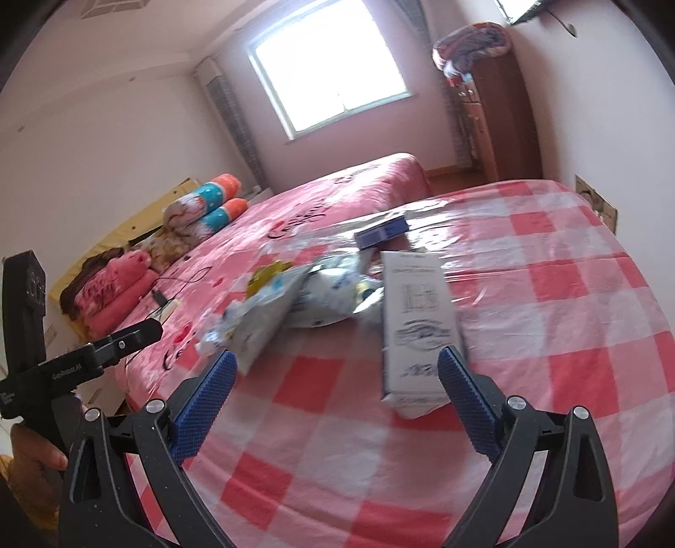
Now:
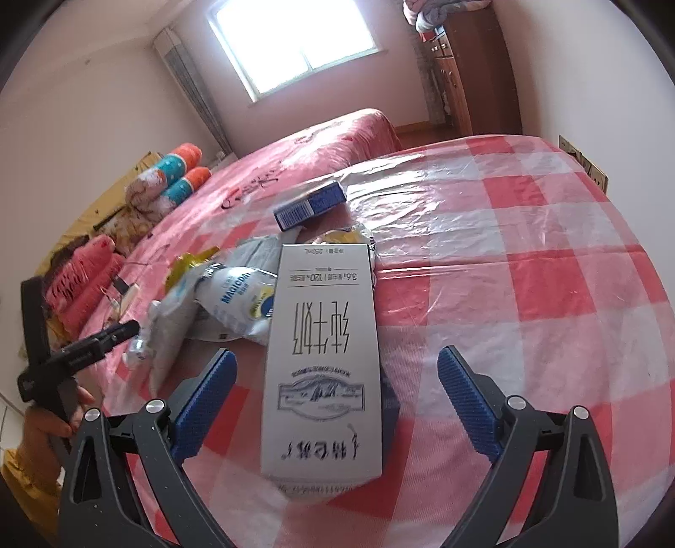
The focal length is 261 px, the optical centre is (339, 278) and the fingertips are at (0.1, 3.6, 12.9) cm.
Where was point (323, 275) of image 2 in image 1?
[416, 270]
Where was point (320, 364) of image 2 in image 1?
[422, 318]
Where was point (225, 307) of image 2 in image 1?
[337, 292]
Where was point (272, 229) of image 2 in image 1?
[344, 251]
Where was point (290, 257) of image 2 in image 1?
[391, 259]
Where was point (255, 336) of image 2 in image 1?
[360, 314]
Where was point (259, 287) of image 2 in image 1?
[356, 283]
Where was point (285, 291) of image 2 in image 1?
[392, 278]
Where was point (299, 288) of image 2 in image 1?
[401, 276]
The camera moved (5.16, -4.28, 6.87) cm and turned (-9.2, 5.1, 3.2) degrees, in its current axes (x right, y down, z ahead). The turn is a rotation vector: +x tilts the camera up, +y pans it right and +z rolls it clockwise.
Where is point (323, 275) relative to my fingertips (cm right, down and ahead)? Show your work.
Match in image 1: (416, 270)
Lens distortion: small
Corrected for the turn = (416, 270) rotated by (9.2, -5.1, -3.2) degrees = (391, 224)
Parallax in x = 391 - 323 = 68 px
Pixels from centre = 391 - 339 = 52 px
Depth = (focal length * move right - pixels from centre * move ahead) / parallax = (261 * 5.16 - 52 * 6.87) / 68 = (1346.76 - 357.24) / 68 = 989.52 / 68 = 14.6 cm
Right of the camera = (x - centre x) * depth / focal length = (323 - 339) * 14.6 / 261 = -0.9 cm
Down from the camera = (y - centre y) * depth / focal length = (275 - 278) * 14.6 / 261 = -0.2 cm
From the fingertips = (right, down, depth) - fingertips = (-0.9, -0.2, 14.6) - (0.1, 3.6, 12.9) = (-1.0, -3.8, 1.7) cm
Between the fingers? no
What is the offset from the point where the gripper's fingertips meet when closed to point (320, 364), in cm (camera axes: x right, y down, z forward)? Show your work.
Match in image 1: (422, 318)
Lens distortion: small
Corrected for the turn = (422, 318) rotated by (9.2, -5.1, -3.2) degrees = (397, 271)
Parallax in y = 271 - 364 = -93 px
Pixels from centre = 271 - 278 = -7 px
Depth = (focal length * move down - pixels from centre * move ahead) / parallax = (261 * (-4.28) - (-7) * 6.87) / (-93) = (-1117.08 - (-48.09)) / (-93) = -1068.99 / (-93) = 11.5 cm
Right of the camera = (x - centre x) * depth / focal length = (320 - 339) * 11.5 / 261 = -0.8 cm
Down from the camera = (y - centre y) * depth / focal length = (364 - 278) * 11.5 / 261 = 3.8 cm
From the fingertips = (right, down, depth) - fingertips = (-0.8, 3.8, 11.5) - (0.1, 3.6, 12.9) = (-0.9, 0.2, -1.4) cm
Between the fingers? yes
